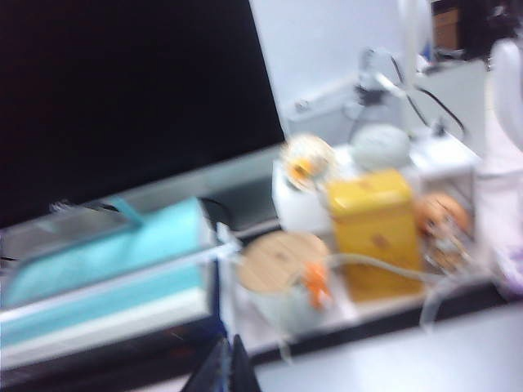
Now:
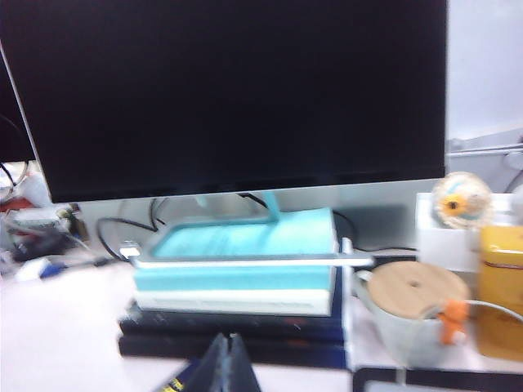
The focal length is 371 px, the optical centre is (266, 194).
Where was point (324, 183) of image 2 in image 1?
[172, 177]
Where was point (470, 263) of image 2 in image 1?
[326, 219]
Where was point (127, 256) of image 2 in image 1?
out of view
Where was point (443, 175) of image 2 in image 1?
[285, 142]
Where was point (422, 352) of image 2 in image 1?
[299, 318]
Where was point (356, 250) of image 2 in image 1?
[233, 232]
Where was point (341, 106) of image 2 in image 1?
[164, 92]
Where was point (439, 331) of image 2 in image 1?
[308, 294]
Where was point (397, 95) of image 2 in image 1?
[218, 70]
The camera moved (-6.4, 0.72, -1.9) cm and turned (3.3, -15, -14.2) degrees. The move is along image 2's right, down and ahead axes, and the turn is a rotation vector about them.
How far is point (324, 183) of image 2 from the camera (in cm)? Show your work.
In image 1: (172, 177)
Lens distortion: small
With the camera's turn undone = (172, 177) rotated by (-3.3, 15, 14.2) degrees = (274, 188)
Disparity in x = 274 - 324 = -50 px
Pixels from centre = 274 - 266 = 8 px
Depth = (focal length × move right - pixels from centre × move ahead) / disparity = (371 × (-6.4) - 8 × (-1.9)) / (-50) = (-2374.4 - (-15.2)) / (-50) = -2359.2 / (-50) = 47.2 cm
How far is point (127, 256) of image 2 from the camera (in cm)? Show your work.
In image 1: out of view, so can't triangulate
Depth by eye ≈ 74.6 cm
